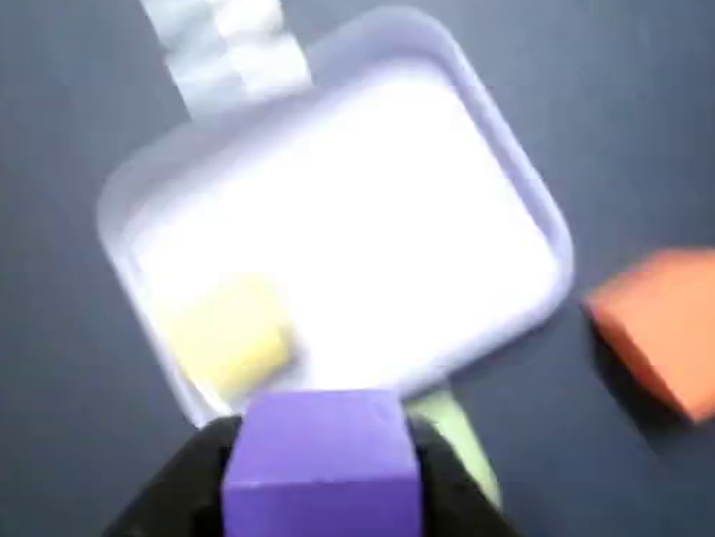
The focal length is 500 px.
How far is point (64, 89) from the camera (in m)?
0.178
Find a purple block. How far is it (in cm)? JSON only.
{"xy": [323, 473], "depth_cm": 8.1}
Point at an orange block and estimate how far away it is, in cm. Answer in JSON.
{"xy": [691, 329], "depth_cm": 12.9}
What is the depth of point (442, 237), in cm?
16.4
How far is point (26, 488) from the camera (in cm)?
17.9
